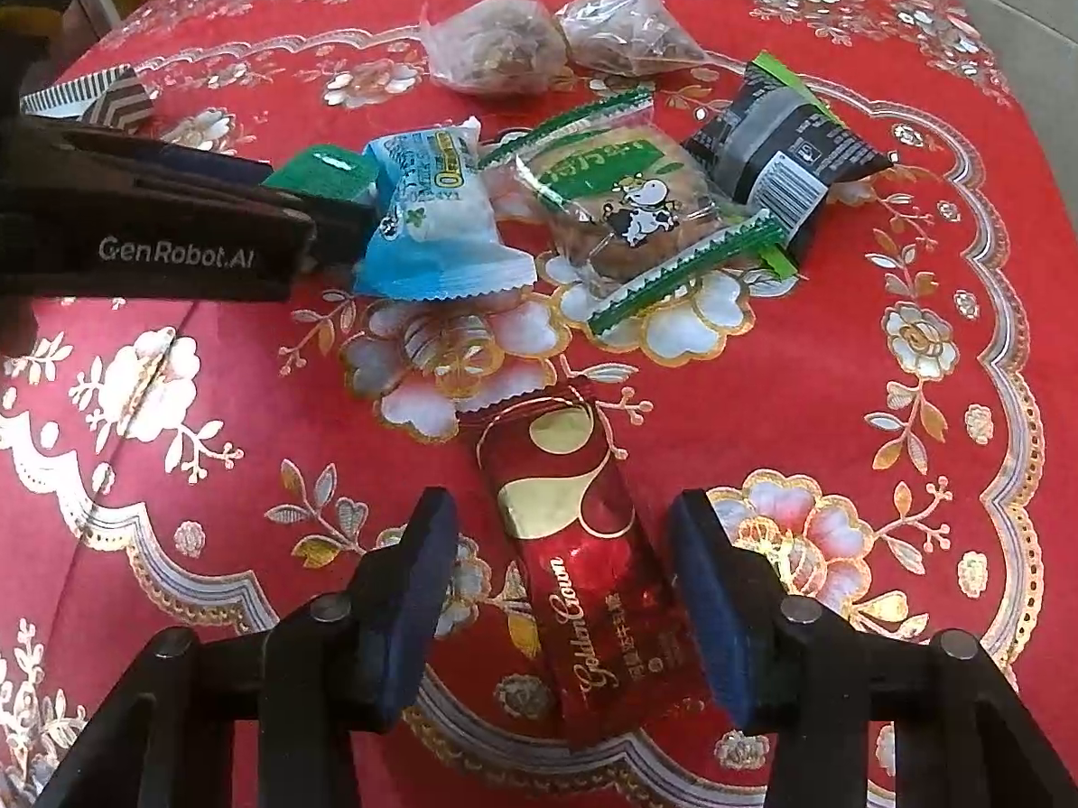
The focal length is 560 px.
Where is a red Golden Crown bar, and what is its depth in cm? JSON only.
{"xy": [597, 578], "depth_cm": 11.2}
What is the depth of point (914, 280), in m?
0.15
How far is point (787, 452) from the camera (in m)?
0.13
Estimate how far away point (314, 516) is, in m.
0.13
